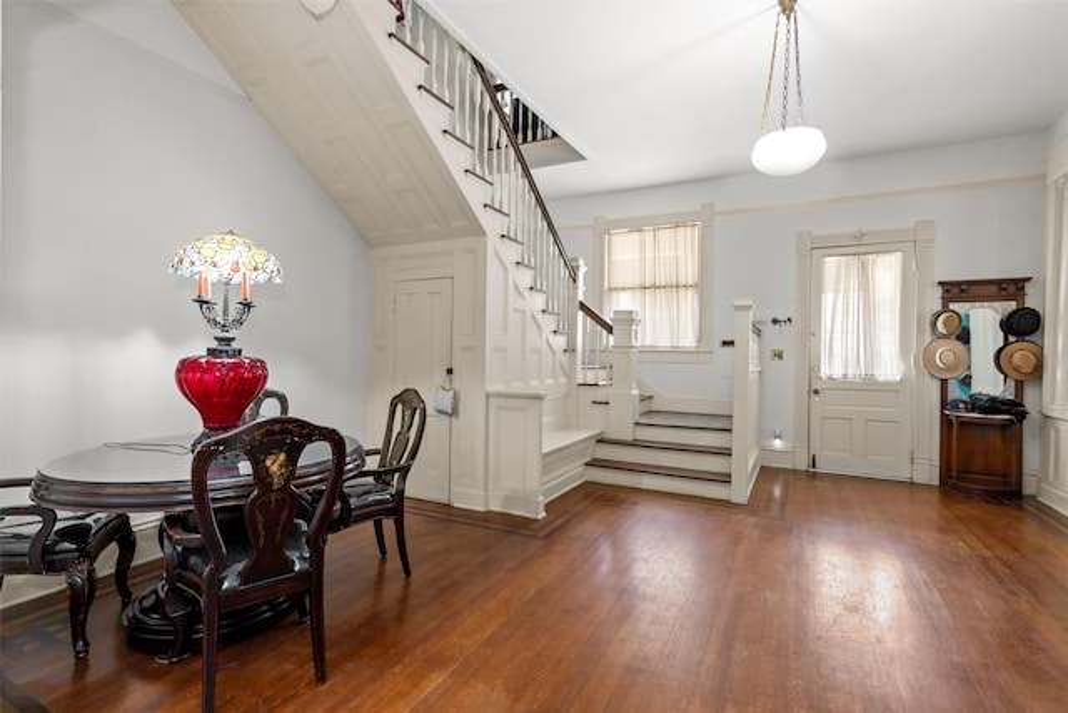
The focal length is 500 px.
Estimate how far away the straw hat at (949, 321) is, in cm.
500.4
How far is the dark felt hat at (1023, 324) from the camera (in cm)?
469.1
